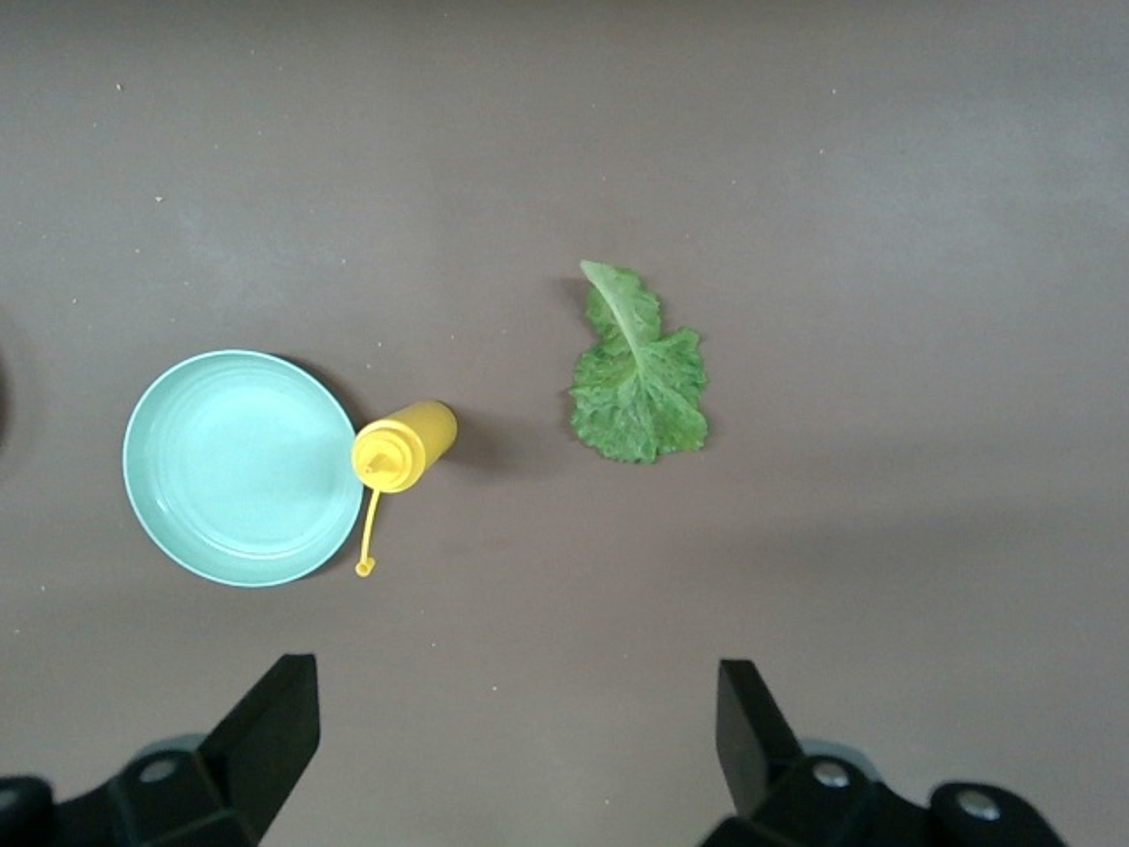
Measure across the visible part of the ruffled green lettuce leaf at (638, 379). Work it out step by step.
Actual size: about 15.2 cm
Edge pixels: (638, 276), (638, 463)
Size in pixels = 463 - 276 = 187 px
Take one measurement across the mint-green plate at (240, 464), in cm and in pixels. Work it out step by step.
Actual size: about 19.7 cm
Edge pixels: (223, 352), (258, 585)
Size in pixels = sqrt((258 - 223)^2 + (585 - 352)^2) = 236 px
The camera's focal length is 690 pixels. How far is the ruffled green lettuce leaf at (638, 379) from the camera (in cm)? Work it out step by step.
Distance from the camera = focal length * actual size / size in pixels = 690 * 15.2 / 187 = 56.1 cm
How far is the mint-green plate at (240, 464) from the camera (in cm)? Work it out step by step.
Distance from the camera = focal length * actual size / size in pixels = 690 * 19.7 / 236 = 57.6 cm
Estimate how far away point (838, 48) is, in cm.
52.5
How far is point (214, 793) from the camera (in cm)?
10.8
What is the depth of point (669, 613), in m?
0.596
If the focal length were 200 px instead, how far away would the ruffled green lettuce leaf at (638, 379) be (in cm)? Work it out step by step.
Distance from the camera = focal length * actual size / size in pixels = 200 * 15.2 / 187 = 16.3 cm
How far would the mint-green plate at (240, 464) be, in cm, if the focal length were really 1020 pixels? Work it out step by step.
Distance from the camera = focal length * actual size / size in pixels = 1020 * 19.7 / 236 = 85.1 cm
